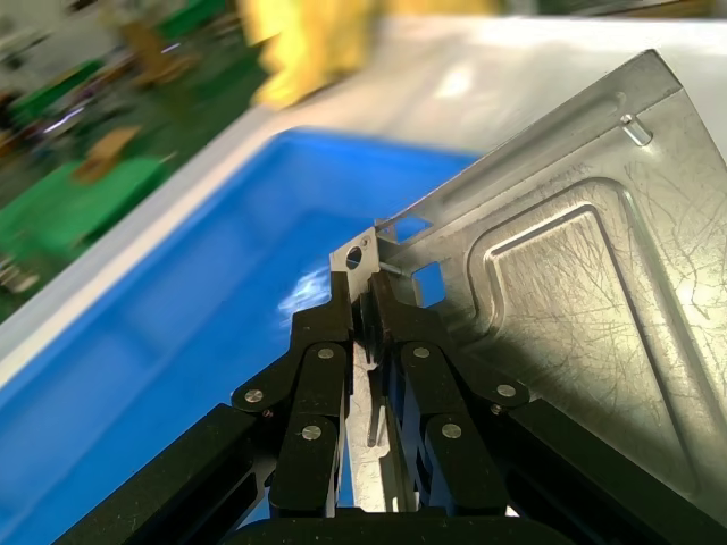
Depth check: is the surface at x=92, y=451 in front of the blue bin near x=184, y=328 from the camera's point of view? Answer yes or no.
yes
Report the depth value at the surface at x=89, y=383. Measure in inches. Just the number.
10.6
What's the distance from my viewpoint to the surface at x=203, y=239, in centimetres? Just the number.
31.9
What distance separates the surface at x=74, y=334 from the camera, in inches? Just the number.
10.2
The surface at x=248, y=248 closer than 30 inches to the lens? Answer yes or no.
yes
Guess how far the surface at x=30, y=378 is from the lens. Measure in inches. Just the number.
9.6
